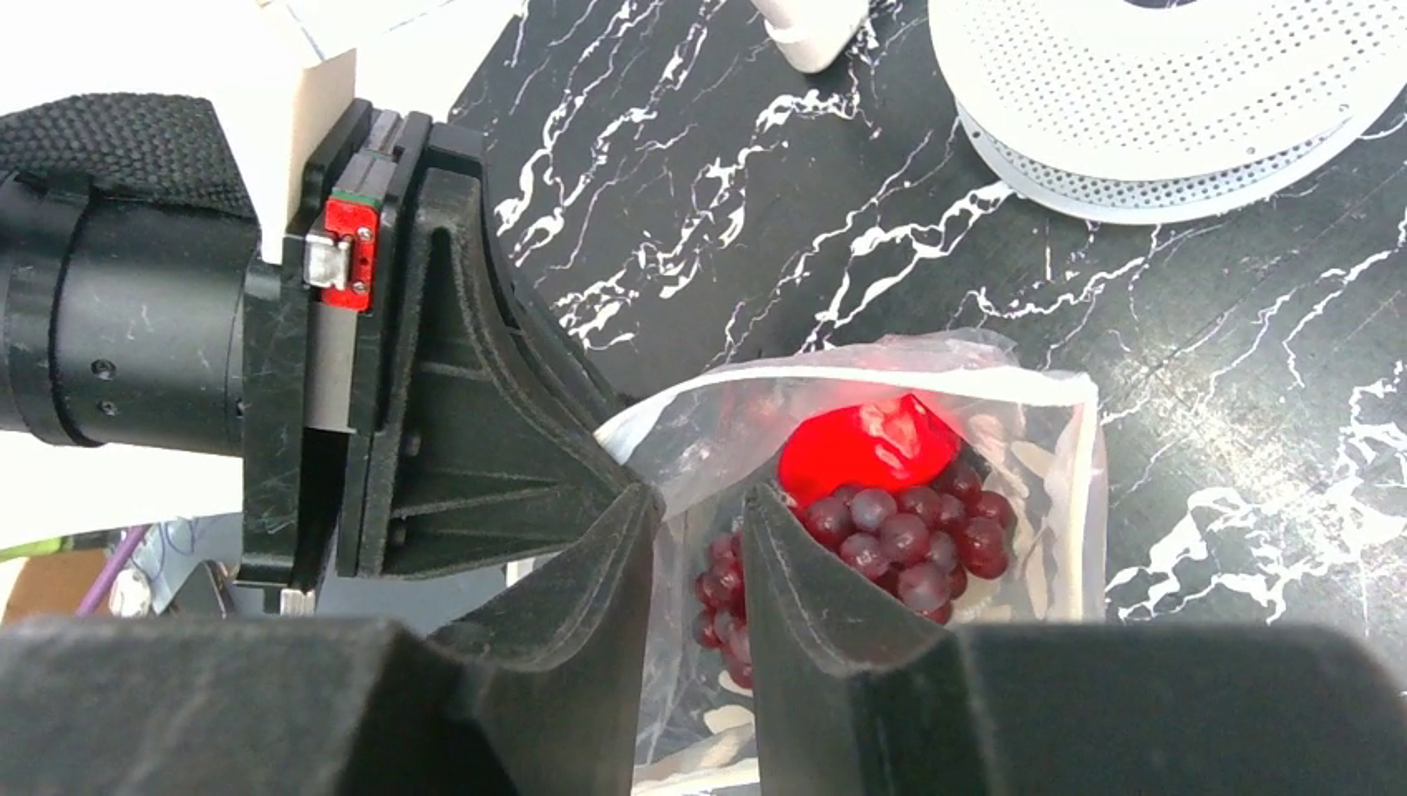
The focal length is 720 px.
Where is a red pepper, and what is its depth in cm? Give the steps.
Pixel: (861, 445)
Endpoints: (778, 470), (955, 431)
Apparent size = √((955 - 778)² + (470 - 431)²) = 181 px
Physical size ≈ 8.8 cm
Depth = focal length · physical size / apparent size = 720 · 8.8 / 181 = 35.0 cm
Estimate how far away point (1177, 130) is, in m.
0.288
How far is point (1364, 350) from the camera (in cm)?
30.6
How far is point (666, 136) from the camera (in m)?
0.485
